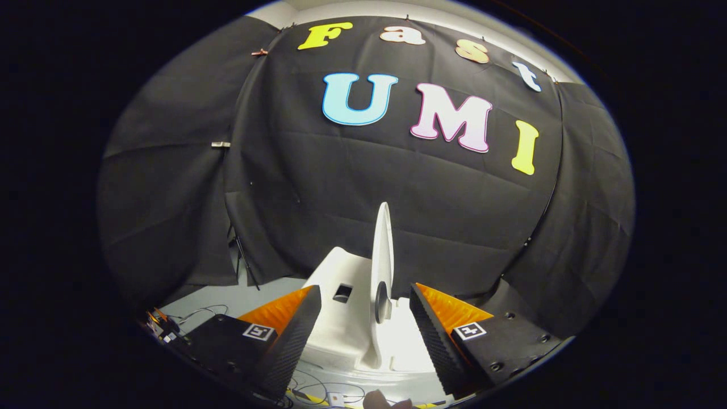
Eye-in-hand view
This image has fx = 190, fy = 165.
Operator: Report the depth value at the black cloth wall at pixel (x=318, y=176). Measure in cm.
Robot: 78 centimetres
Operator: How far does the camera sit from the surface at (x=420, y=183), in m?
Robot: 0.74 metres
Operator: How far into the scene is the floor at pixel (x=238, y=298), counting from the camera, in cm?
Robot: 75 centimetres
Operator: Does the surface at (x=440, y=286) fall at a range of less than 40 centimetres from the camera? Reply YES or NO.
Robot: NO
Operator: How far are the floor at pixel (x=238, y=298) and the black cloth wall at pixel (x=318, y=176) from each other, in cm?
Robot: 90 centimetres
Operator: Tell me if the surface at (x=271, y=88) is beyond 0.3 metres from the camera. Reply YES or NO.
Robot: YES
